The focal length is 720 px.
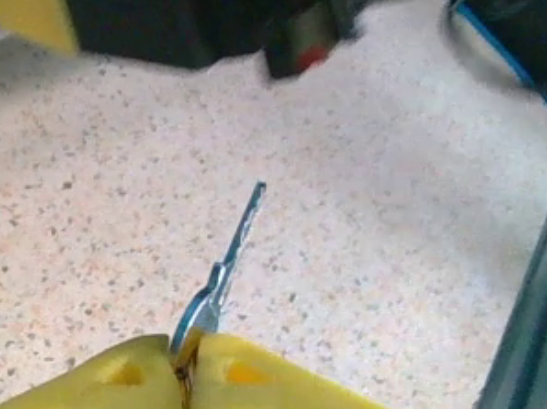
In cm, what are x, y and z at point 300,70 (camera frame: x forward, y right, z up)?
(16.3, 0.6, 3.1)

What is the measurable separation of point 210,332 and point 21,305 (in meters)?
0.156

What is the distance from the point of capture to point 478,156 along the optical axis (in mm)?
537

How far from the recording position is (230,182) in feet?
1.098

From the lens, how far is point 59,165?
0.890ft

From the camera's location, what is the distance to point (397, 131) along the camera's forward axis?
47.8cm

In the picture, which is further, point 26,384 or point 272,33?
point 26,384

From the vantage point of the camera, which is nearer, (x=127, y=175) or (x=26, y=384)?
(x=26, y=384)

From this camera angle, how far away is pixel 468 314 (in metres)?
0.408

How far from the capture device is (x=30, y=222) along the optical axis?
248 millimetres

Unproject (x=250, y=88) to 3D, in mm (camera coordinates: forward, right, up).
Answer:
(390, -13, 64)

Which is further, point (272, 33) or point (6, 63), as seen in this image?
point (6, 63)

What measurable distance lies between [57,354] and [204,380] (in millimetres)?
165

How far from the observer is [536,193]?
568mm

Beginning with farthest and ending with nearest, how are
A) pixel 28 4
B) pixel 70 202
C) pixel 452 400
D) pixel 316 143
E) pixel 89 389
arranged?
1. pixel 316 143
2. pixel 452 400
3. pixel 70 202
4. pixel 28 4
5. pixel 89 389

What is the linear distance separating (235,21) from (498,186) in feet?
1.308

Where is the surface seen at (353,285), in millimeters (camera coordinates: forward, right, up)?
(355, 37, -37)

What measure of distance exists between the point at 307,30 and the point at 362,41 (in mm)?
380

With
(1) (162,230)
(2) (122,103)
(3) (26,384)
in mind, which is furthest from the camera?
(2) (122,103)

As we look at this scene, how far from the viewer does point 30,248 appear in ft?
0.797

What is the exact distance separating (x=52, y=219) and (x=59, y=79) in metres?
0.072

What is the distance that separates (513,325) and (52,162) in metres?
0.285

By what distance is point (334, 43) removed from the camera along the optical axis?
0.525 ft
